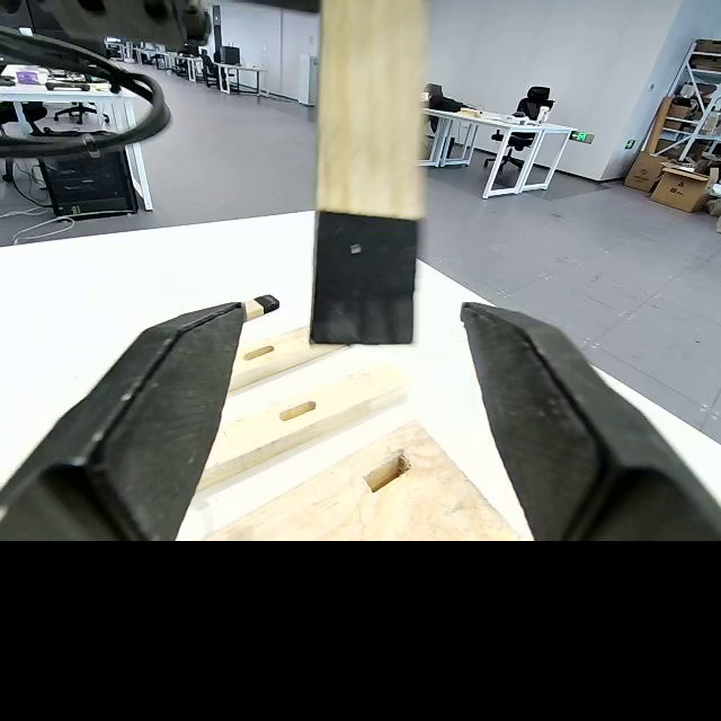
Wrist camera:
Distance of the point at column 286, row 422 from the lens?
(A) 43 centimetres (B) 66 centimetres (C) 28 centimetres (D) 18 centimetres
(C)
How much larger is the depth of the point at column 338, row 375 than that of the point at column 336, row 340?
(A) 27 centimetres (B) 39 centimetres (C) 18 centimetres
(A)
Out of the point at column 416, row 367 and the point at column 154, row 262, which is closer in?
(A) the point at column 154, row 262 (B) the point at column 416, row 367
(B)
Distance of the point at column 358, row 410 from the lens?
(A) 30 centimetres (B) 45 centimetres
(A)
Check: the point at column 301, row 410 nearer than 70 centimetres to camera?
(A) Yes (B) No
(A)
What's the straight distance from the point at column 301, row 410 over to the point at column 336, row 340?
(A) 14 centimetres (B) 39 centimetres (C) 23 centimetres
(C)
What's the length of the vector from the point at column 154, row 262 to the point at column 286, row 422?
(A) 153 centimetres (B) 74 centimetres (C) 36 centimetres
(C)
